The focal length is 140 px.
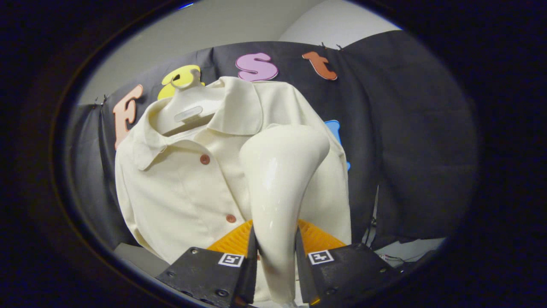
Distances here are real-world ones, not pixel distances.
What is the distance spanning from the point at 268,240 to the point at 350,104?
840 millimetres

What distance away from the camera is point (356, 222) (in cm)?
69.6

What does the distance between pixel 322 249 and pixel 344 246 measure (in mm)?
17

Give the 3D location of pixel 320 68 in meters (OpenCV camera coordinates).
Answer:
(0.276, -0.649, 0.663)

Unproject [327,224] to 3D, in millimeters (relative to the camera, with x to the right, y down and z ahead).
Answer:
(79, 114, 184)

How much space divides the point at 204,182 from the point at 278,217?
0.115m

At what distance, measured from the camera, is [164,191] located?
14.4 cm

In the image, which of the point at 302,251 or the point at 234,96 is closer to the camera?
the point at 302,251

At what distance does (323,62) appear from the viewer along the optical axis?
66.9cm

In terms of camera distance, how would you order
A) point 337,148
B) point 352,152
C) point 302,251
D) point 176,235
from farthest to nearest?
point 352,152 → point 337,148 → point 176,235 → point 302,251

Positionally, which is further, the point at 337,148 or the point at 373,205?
the point at 373,205

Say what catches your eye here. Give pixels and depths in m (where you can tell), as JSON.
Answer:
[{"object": "small square black-and-white marker tag", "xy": [231, 259], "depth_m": 0.056}, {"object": "cream woven shirt", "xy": [171, 188], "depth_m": 0.150}, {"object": "black cloth wall", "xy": [406, 141]}, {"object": "white plastic hanger", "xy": [188, 109]}, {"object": "pale plain wall", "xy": [222, 25]}, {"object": "glossy cream plastic garment steamer", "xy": [280, 184], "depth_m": 0.105}]

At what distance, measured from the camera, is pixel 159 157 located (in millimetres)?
143

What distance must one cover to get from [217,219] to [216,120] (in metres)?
0.152

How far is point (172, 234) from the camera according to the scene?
0.136m

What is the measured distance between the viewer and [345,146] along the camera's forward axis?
0.655 metres

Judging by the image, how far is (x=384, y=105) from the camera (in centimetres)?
59.5

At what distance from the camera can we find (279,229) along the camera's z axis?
9.6 cm
